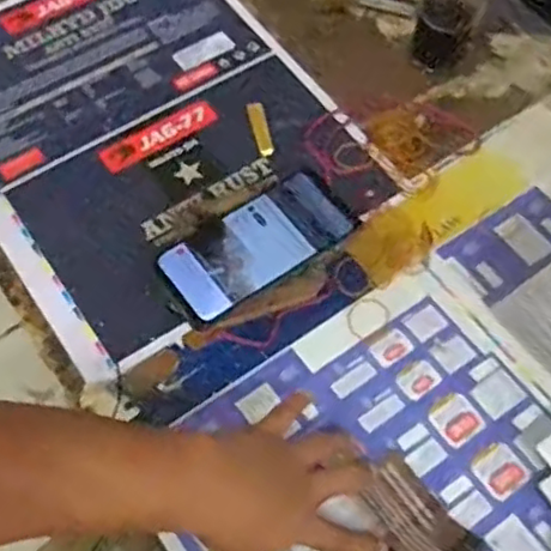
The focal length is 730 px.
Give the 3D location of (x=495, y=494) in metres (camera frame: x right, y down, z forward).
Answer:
(0.163, 0.164, 0.550)

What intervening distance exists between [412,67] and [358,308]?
27.8cm

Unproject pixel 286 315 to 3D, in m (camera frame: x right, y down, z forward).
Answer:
(0.009, 0.034, 0.611)

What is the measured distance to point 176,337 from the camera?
1.947 ft

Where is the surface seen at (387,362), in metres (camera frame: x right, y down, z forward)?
(0.090, 0.071, 0.595)

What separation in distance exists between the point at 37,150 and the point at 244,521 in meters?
0.412

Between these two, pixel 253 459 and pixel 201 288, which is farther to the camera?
pixel 201 288

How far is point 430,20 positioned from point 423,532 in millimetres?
505

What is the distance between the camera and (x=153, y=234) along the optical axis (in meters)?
0.641

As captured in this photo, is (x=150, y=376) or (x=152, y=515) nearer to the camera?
(x=152, y=515)

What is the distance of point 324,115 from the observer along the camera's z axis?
714mm

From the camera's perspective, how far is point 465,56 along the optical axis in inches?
29.88

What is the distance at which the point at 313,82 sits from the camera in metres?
0.736

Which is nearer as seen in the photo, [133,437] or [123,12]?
[133,437]

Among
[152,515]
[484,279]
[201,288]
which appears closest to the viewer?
[152,515]

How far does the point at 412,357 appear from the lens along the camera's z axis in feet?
1.963

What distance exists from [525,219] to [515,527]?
0.268 meters

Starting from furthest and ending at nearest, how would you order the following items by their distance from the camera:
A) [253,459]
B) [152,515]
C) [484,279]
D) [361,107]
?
1. [361,107]
2. [484,279]
3. [253,459]
4. [152,515]

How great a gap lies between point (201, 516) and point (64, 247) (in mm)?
303

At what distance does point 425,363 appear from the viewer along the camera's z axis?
1.955 ft

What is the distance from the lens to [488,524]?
54.1 centimetres

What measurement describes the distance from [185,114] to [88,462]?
39.7 cm

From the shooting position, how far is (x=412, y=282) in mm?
632
